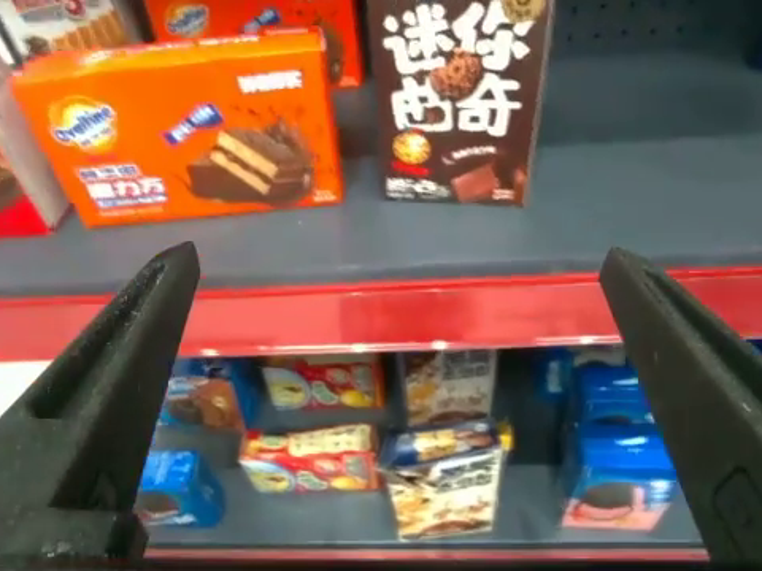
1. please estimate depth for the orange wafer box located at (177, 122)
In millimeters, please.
301
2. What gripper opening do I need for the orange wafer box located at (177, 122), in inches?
4.0
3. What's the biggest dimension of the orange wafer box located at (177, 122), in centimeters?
17.5
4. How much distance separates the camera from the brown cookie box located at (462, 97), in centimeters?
28.2
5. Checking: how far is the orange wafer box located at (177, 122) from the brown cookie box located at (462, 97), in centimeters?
16.1
